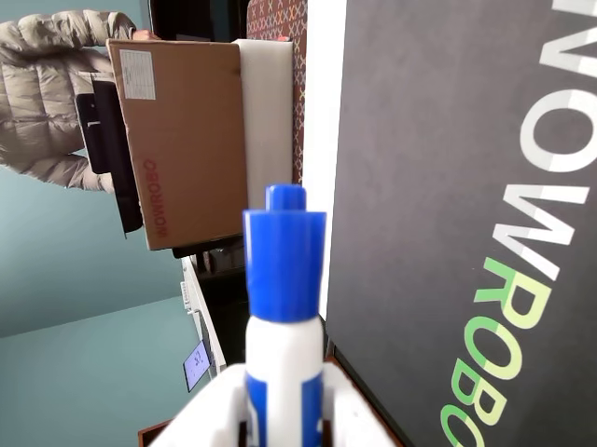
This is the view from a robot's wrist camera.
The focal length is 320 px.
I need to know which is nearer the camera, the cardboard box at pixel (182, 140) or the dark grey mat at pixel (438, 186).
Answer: I'd say the dark grey mat.
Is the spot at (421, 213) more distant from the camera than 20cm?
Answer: Yes
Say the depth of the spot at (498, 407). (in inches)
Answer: Close to 8.1in.
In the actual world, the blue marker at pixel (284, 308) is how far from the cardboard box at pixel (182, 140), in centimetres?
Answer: 56.8cm or so.
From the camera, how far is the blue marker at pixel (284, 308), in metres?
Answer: I'd estimate 0.083m.
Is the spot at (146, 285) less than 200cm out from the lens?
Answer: No
